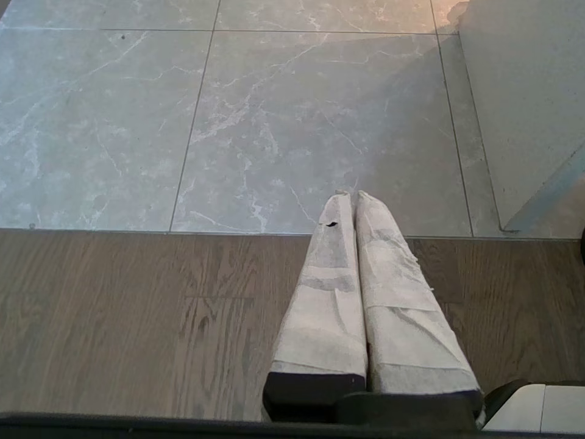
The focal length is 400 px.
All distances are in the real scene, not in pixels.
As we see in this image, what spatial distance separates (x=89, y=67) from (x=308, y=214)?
0.711m

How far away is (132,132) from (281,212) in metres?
0.410

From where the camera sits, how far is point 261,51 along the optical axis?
1.059 metres

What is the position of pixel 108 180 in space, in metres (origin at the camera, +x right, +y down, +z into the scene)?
(-0.398, -0.084, 0.878)

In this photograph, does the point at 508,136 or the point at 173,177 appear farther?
the point at 173,177

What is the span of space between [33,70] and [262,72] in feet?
1.916

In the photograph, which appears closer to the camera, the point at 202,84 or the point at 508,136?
the point at 508,136

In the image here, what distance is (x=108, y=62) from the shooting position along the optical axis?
1056 millimetres

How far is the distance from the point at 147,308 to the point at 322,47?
0.781 m

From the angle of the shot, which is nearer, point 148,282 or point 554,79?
point 554,79

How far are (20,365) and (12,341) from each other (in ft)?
0.160

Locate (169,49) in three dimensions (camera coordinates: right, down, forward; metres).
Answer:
(-0.326, -0.449, 1.074)

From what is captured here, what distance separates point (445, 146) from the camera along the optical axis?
89.1 centimetres

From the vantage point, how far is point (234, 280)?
759 millimetres

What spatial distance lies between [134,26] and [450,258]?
40.51 inches

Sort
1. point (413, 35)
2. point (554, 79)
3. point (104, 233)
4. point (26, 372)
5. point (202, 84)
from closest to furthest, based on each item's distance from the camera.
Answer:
1. point (554, 79)
2. point (26, 372)
3. point (104, 233)
4. point (202, 84)
5. point (413, 35)

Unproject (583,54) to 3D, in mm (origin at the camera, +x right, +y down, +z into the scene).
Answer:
(411, -233, 538)

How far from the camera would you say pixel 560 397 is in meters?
0.411

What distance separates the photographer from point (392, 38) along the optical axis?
106.9 centimetres

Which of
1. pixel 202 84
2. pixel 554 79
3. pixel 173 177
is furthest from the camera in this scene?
pixel 202 84

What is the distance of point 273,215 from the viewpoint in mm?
821

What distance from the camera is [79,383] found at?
2.243ft

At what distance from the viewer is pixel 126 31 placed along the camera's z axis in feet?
3.652
